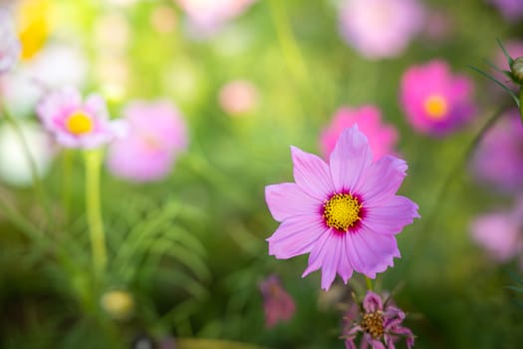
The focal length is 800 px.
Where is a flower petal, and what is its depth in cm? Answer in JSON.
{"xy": [350, 160], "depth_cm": 35.0}
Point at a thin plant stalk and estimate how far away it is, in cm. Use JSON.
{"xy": [95, 210], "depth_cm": 50.1}
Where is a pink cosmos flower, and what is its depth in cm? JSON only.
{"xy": [341, 210], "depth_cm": 35.2}
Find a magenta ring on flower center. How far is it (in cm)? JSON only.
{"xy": [343, 211], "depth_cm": 35.2}
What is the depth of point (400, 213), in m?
0.333
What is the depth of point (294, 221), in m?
0.347
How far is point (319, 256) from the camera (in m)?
0.343
